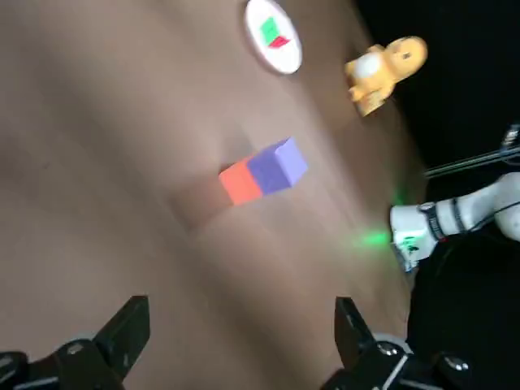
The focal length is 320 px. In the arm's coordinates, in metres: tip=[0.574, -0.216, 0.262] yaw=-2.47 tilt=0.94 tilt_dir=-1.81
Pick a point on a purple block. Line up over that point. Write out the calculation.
Purple block: at (279, 166)
Spot straight below the gripper: (71, 314)
Gap right in the picture ≈ 0.196 m
Gap up in the picture ≈ 0.207 m
Picture right, in the arm's axes = (cos(yaw), sin(yaw)) = (cos(-2.47), sin(-2.47)) = (-0.783, -0.622)
Picture up, in the arm's axes = (-sin(yaw), cos(yaw)) = (0.622, -0.783)
Move = gap right × picture right + gap up × picture up = 0.196 × (-0.783, -0.622) + 0.207 × (0.622, -0.783) = (-0.025, -0.284) m
Target = tip + move = (0.574, -0.216) + (-0.025, -0.284) = (0.549, -0.500) m
Length of the move = √((-0.025)² + (-0.284)²) = 0.285 m
Already lined up (within 0.02 m)? 0.285 ≥ 0.02, so no
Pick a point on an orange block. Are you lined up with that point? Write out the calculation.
Orange block: at (237, 179)
Spot straight below the gripper: (71, 314)
Gap right in the picture ≈ 0.193 m
Gap up in the picture ≈ 0.213 m
Picture right, in the arm's axes = (cos(yaw), sin(yaw)) = (cos(-2.47), sin(-2.47)) = (-0.783, -0.622)
Picture up, in the arm's axes = (-sin(yaw), cos(yaw)) = (0.622, -0.783)
Move = gap right × picture right + gap up × picture up = 0.193 × (-0.783, -0.622) + 0.213 × (0.622, -0.783) = (-0.019, -0.287) m
Target = tip + move = (0.574, -0.216) + (-0.019, -0.287) = (0.555, -0.503) m
Length of the move = √((-0.019)² + (-0.287)²) = 0.288 m
Lined up (within 0.02 m)? 0.288 ≥ 0.02, so no
